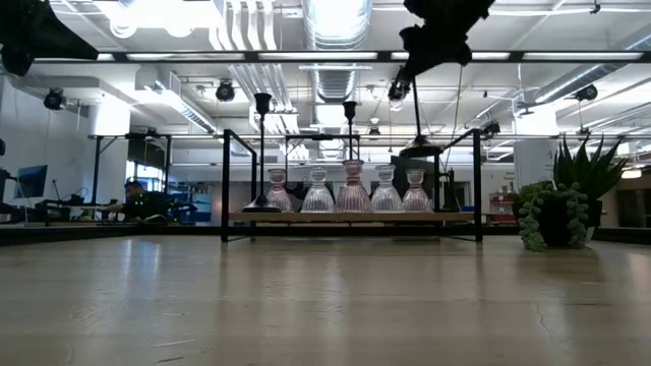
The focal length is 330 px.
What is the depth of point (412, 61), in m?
0.527
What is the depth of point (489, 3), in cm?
47.3
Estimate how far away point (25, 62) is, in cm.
50.0
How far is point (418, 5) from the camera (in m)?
0.439
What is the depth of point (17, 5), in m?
0.375
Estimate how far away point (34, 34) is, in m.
0.418
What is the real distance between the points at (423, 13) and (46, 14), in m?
0.496
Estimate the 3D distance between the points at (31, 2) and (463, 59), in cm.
61.3
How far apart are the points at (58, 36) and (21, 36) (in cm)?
4.7
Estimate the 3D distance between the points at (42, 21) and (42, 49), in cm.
3.7
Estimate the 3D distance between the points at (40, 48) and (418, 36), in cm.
53.6
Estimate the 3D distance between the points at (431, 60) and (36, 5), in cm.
54.1
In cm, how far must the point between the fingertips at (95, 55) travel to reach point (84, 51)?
1.7
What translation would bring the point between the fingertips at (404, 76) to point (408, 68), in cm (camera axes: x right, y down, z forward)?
0.3, -0.9, -1.4
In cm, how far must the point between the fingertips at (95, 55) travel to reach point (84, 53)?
1.7
